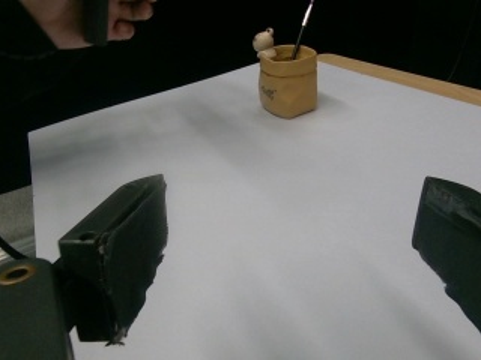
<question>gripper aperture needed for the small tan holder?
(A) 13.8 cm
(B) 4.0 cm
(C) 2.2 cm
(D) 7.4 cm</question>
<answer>D</answer>
